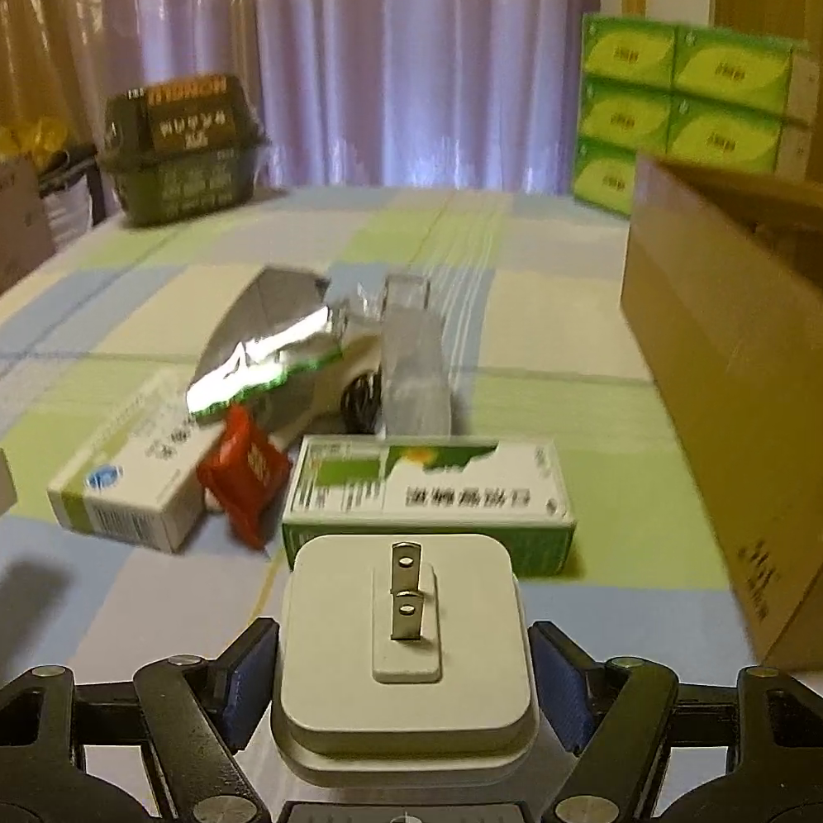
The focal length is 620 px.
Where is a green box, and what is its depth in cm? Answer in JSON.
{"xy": [430, 509], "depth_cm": 24.4}
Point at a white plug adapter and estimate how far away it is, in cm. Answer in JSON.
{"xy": [401, 657], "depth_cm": 11.8}
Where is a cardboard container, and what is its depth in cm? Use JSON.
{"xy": [820, 426], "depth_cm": 17.2}
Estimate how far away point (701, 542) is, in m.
0.266
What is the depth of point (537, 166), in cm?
142.5
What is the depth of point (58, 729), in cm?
6.7
